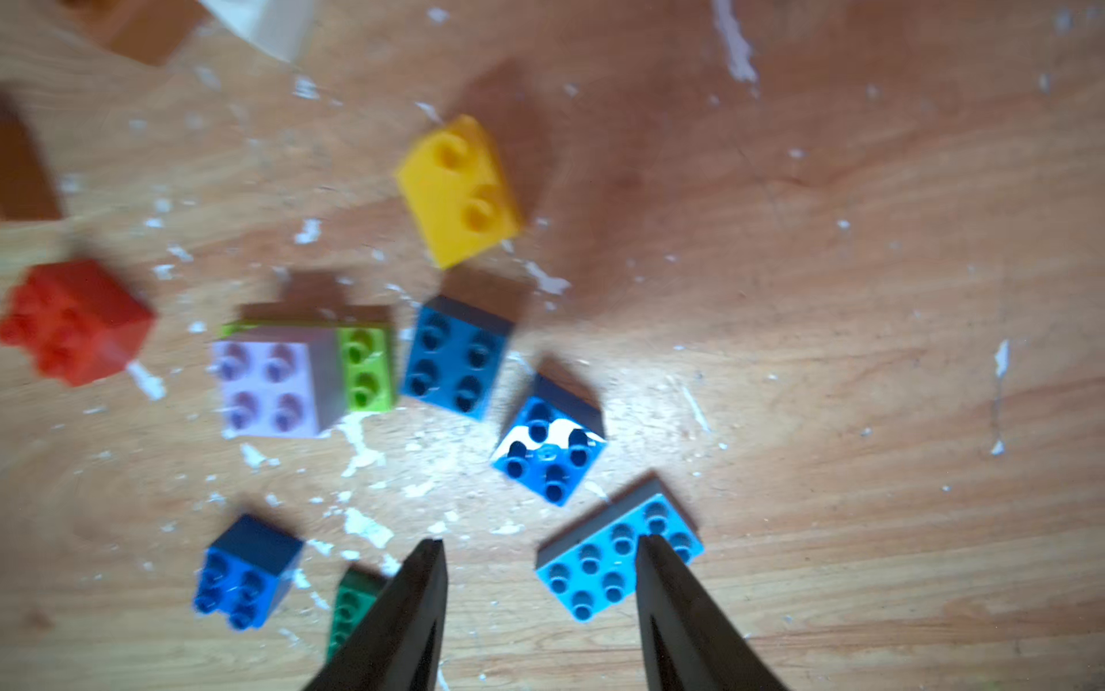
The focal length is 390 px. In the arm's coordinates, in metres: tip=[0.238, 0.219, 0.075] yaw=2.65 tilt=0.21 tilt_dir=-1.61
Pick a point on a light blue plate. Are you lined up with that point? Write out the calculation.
Light blue plate: pixel (603, 569)
Spot straight below the gripper: (554, 453)
Gap right in the image ≈ 0.020 m
Gap up in the image ≈ -0.057 m
Image right, in the arm's axes = (cos(yaw), sin(yaw)) = (cos(2.65), sin(2.65)) = (-0.882, 0.472)
Image up, in the arm's axes = (-sin(yaw), cos(yaw)) = (-0.472, -0.882)
Move = gap right · image right + gap up · image up = 0.020 · (-0.882, 0.472) + (-0.057) · (-0.472, -0.882) = (0.009, 0.060) m
Target = tip + move = (0.238, 0.219) + (0.009, 0.060) = (0.247, 0.279) m
Length of the move = √(0.009² + 0.060²) = 0.061 m
Lined up (within 0.02 m)? 0.061 ≥ 0.02, so no
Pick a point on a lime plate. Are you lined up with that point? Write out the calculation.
Lime plate: pixel (364, 367)
Spot straight below the gripper: (554, 453)
Gap right in the image ≈ -0.073 m
Gap up in the image ≈ 0.023 m
Image right, in the arm's axes = (cos(yaw), sin(yaw)) = (cos(2.65), sin(2.65)) = (-0.882, 0.472)
Image up, in the arm's axes = (-sin(yaw), cos(yaw)) = (-0.472, -0.882)
Move = gap right · image right + gap up · image up = -0.073 · (-0.882, 0.472) + 0.023 · (-0.472, -0.882) = (0.054, -0.055) m
Target = tip + move = (0.238, 0.219) + (0.054, -0.055) = (0.292, 0.164) m
Length of the move = √(0.054² + (-0.055)²) = 0.077 m
Lined up (within 0.02 m)? 0.077 ≥ 0.02, so no
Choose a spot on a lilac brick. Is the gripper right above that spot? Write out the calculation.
Lilac brick: pixel (269, 380)
Spot straight below the gripper: (554, 453)
Gap right in the image ≈ -0.092 m
Gap up in the image ≈ 0.027 m
Image right, in the arm's axes = (cos(yaw), sin(yaw)) = (cos(2.65), sin(2.65)) = (-0.882, 0.472)
Image up, in the arm's axes = (-sin(yaw), cos(yaw)) = (-0.472, -0.882)
Move = gap right · image right + gap up · image up = -0.092 · (-0.882, 0.472) + 0.027 · (-0.472, -0.882) = (0.068, -0.067) m
Target = tip + move = (0.238, 0.219) + (0.068, -0.067) = (0.306, 0.152) m
Length of the move = √(0.068² + (-0.067)²) = 0.095 m
Lined up (within 0.02 m)? 0.095 ≥ 0.02, so no
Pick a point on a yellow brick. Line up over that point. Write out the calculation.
Yellow brick: pixel (458, 192)
Spot straight below the gripper: (554, 453)
Gap right in the image ≈ -0.027 m
Gap up in the image ≈ 0.081 m
Image right, in the arm's axes = (cos(yaw), sin(yaw)) = (cos(2.65), sin(2.65)) = (-0.882, 0.472)
Image up, in the arm's axes = (-sin(yaw), cos(yaw)) = (-0.472, -0.882)
Move = gap right · image right + gap up · image up = -0.027 · (-0.882, 0.472) + 0.081 · (-0.472, -0.882) = (-0.014, -0.084) m
Target = tip + move = (0.238, 0.219) + (-0.014, -0.084) = (0.224, 0.135) m
Length of the move = √((-0.014)² + (-0.084)²) = 0.085 m
Lined up to begin with (within 0.02 m)? 0.085 ≥ 0.02, so no
